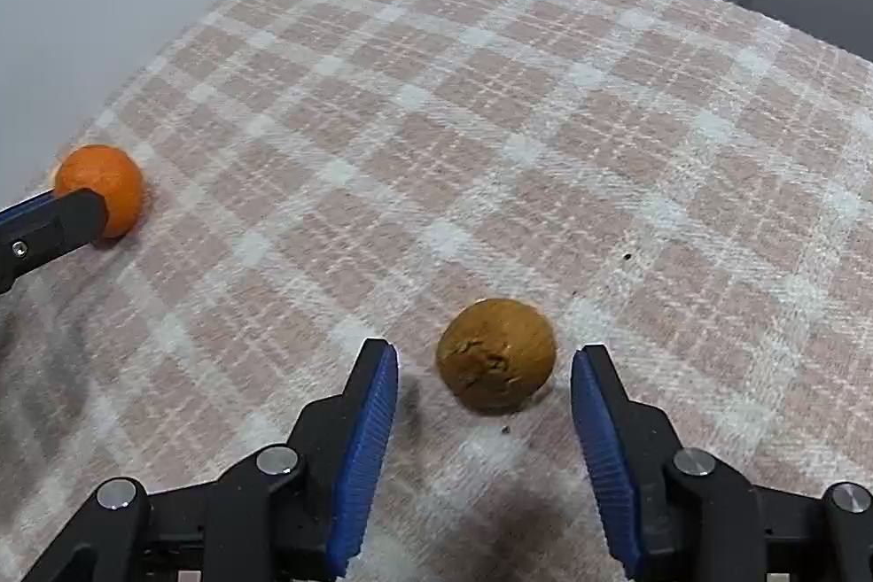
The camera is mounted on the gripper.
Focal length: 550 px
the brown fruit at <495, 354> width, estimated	27 mm.
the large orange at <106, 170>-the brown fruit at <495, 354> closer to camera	The brown fruit.
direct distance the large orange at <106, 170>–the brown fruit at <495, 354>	159 mm.
